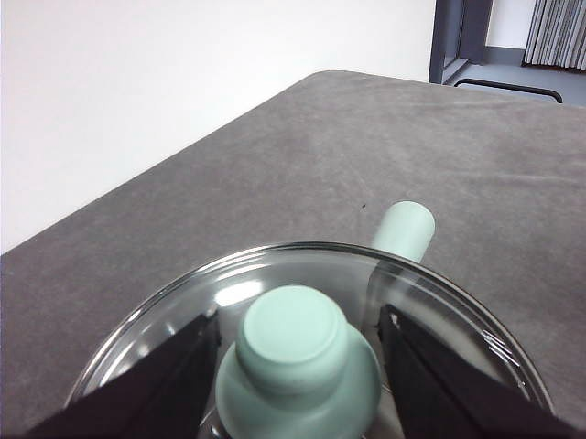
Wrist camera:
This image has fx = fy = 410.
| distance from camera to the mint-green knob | 108 mm. |
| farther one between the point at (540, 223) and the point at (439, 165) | The point at (439, 165). |
